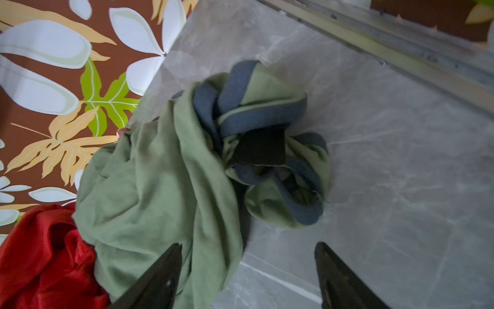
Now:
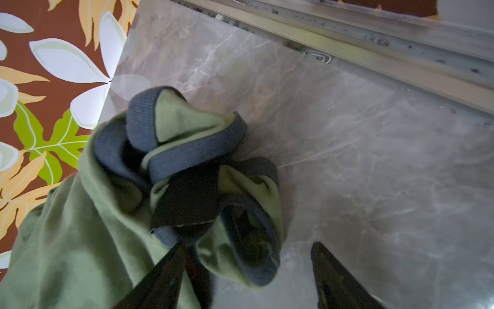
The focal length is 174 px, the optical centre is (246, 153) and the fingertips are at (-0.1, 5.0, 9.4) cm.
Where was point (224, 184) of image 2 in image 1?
[286, 145]
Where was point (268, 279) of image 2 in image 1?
[314, 220]
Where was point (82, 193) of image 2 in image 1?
[171, 133]
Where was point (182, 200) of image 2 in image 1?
[257, 148]
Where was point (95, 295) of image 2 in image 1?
[172, 210]
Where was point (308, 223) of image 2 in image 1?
[346, 190]
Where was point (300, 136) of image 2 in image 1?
[351, 121]
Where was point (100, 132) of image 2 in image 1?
[199, 87]
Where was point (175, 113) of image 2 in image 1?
[265, 81]
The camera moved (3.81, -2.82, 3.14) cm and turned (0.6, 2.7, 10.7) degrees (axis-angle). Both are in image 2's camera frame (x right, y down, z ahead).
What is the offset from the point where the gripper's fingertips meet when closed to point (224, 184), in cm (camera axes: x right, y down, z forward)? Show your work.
Same point in image 1: (286, 145)
Lens distortion: small
With the camera's turn undone = (286, 145) rotated by (-0.6, -2.7, -10.7) degrees = (275, 140)
Shift in x = 275 - 224 = 51 px
Pixels from centre = 275 - 246 = 29 px
Depth = (focal length × move right - pixels from centre × move ahead) / shift = (174 × 3.81 - 29 × 3.14) / 51 = (662.94 - 91.06) / 51 = 571.88 / 51 = 11.2 cm
Right of the camera ≈ -1.5 cm
Down from the camera ≈ 1.8 cm
Offset = (right, down, depth) - fingertips = (-1.5, 1.8, 11.2) - (-0.1, 5.0, 9.4) = (-1.4, -3.2, 1.8) cm
Between the fingers? no
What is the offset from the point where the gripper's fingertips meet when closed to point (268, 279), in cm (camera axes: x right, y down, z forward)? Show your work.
Same point in image 1: (314, 220)
Lens distortion: small
With the camera's turn undone = (314, 220) rotated by (-0.6, -2.7, -10.7) degrees = (316, 208)
Shift in y = 208 - 279 = -71 px
Pixels from centre = 208 - 153 = 55 px
Depth = (focal length × move down - pixels from centre × move ahead) / shift = (174 × (-2.82) - 55 × 3.14) / (-71) = (-490.68 - 172.7) / (-71) = -663.38 / (-71) = 9.3 cm
Right of the camera ≈ 1.2 cm
Down from the camera ≈ 6.3 cm
Offset = (right, down, depth) - fingertips = (1.2, 6.3, 9.3) - (-0.1, 5.0, 9.4) = (1.3, 1.3, -0.1) cm
Between the fingers? maybe
